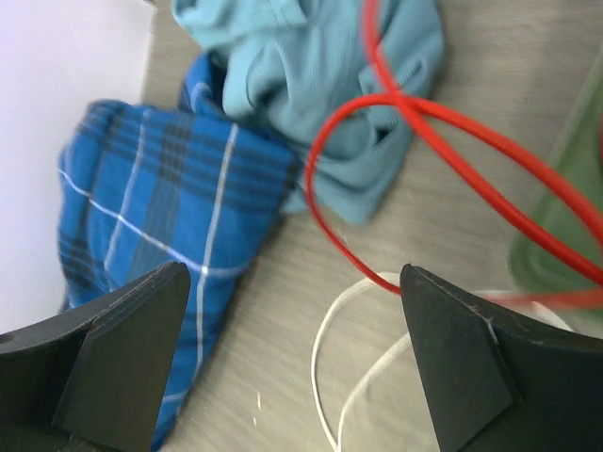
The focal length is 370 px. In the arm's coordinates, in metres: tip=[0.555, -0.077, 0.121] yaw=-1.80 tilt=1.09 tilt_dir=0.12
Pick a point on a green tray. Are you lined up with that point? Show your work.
Green tray: pixel (539, 272)
Where the gripper would land if it went straight down: (381, 271)
Offset right in the image ≈ 0.084 m
Offset up in the image ≈ -0.001 m
Image right, in the arm's axes = (cos(yaw), sin(yaw)) = (cos(-1.80), sin(-1.80)) = (-0.227, -0.974)
Image up, in the arm's axes = (-sin(yaw), cos(yaw)) = (0.974, -0.227)
Move = offset right · image right + offset up · image up = 0.084 · (-0.227, -0.974) + (-0.001) · (0.974, -0.227) = (-0.020, -0.082) m
Target = tip + move = (0.555, -0.077) + (-0.020, -0.082) = (0.535, -0.159) m
Length of the move = √((-0.020)² + (-0.082)²) = 0.084 m
Lined up (within 0.02 m)? 0.084 ≥ 0.02, so no
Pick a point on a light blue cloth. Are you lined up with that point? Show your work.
Light blue cloth: pixel (292, 54)
Where the gripper would land if it went straight down: (381, 271)
Offset right in the image ≈ -0.017 m
Offset up in the image ≈ 0.112 m
Image right, in the arm's axes = (cos(yaw), sin(yaw)) = (cos(-1.80), sin(-1.80)) = (-0.227, -0.974)
Image up, in the arm's axes = (-sin(yaw), cos(yaw)) = (0.974, -0.227)
Move = offset right · image right + offset up · image up = -0.017 · (-0.227, -0.974) + 0.112 · (0.974, -0.227) = (0.113, -0.009) m
Target = tip + move = (0.555, -0.077) + (0.113, -0.009) = (0.668, -0.086) m
Length of the move = √(0.113² + (-0.009)²) = 0.113 m
Lined up (within 0.02 m)? 0.113 ≥ 0.02, so no
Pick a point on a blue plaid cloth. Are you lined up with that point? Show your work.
Blue plaid cloth: pixel (183, 185)
Where the gripper would land if it went straight down: (381, 271)
Offset right in the image ≈ -0.110 m
Offset up in the image ≈ 0.057 m
Image right, in the arm's axes = (cos(yaw), sin(yaw)) = (cos(-1.80), sin(-1.80)) = (-0.227, -0.974)
Image up, in the arm's axes = (-sin(yaw), cos(yaw)) = (0.974, -0.227)
Move = offset right · image right + offset up · image up = -0.110 · (-0.227, -0.974) + 0.057 · (0.974, -0.227) = (0.080, 0.094) m
Target = tip + move = (0.555, -0.077) + (0.080, 0.094) = (0.635, 0.017) m
Length of the move = √(0.080² + 0.094²) = 0.123 m
Lined up (within 0.02 m)? 0.123 ≥ 0.02, so no
